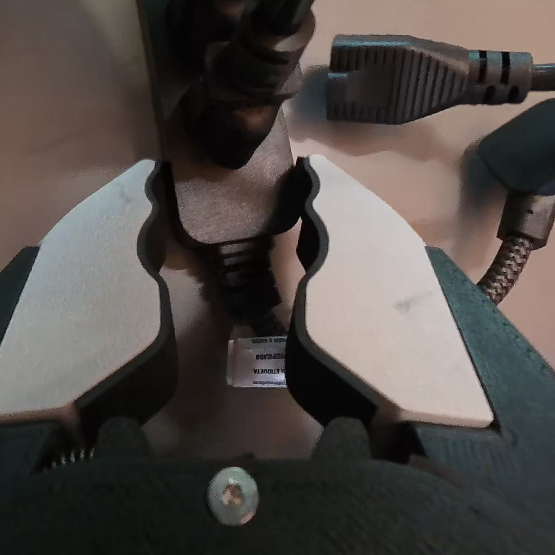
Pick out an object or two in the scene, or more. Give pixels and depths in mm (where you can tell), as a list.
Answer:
- braided cable (546, 155)
- grey power strip (218, 205): 125 mm

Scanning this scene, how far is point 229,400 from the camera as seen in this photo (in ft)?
0.49

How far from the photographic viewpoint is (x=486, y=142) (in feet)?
0.56

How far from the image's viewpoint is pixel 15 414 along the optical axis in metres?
0.06

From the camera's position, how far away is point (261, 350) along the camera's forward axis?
0.14 m

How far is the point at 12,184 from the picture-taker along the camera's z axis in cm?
12.7

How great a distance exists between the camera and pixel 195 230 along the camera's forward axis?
12.3 centimetres
